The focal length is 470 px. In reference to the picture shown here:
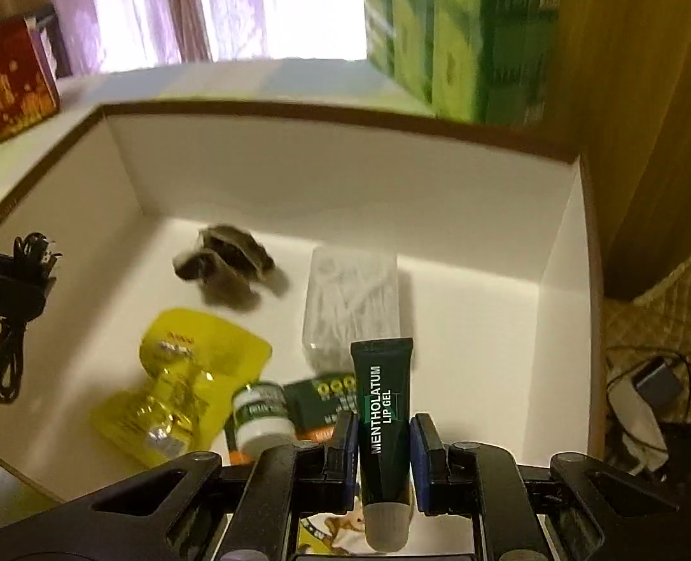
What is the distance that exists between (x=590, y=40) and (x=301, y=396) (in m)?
0.543

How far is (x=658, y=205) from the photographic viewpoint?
2.123ft

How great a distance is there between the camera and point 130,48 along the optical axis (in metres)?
1.402

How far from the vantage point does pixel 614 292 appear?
80.3 centimetres

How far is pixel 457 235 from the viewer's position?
0.305 metres

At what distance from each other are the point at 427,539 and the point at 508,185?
200mm

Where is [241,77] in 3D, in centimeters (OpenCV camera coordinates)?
(-13.7, -26.2, 56.6)

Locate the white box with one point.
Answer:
(560, 278)

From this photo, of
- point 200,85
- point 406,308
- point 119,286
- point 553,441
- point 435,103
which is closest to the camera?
point 553,441

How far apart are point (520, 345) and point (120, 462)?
25.6 centimetres

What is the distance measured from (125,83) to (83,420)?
0.528 metres

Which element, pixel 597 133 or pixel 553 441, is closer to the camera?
pixel 553 441

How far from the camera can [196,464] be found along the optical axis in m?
0.084

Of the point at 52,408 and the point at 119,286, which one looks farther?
the point at 119,286

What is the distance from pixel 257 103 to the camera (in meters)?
0.281

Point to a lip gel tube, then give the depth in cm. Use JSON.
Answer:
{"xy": [385, 411], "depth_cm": 11.5}

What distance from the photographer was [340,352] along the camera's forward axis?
0.881ft

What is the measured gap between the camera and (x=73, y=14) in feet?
4.280

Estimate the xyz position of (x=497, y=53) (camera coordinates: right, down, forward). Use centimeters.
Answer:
(12.6, -19.8, 36.2)
